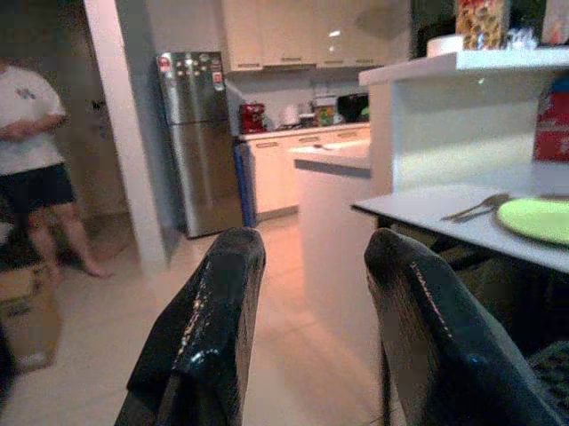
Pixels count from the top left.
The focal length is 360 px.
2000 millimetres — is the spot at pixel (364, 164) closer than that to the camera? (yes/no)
Yes
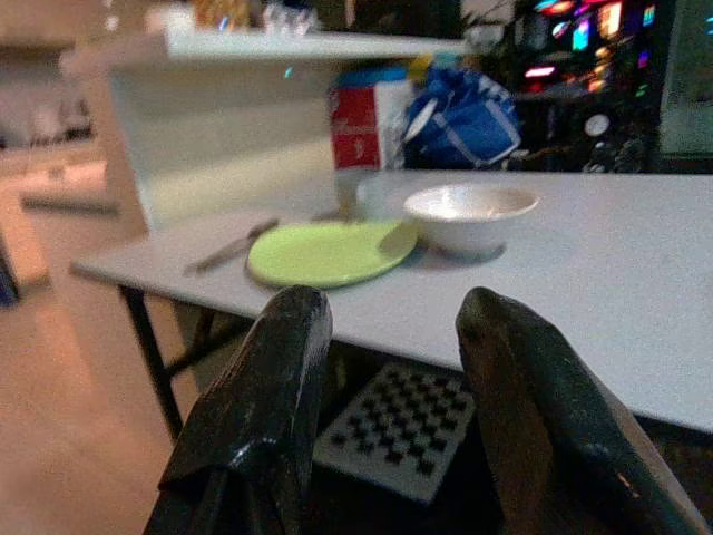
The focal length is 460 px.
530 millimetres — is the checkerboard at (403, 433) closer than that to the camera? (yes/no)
No
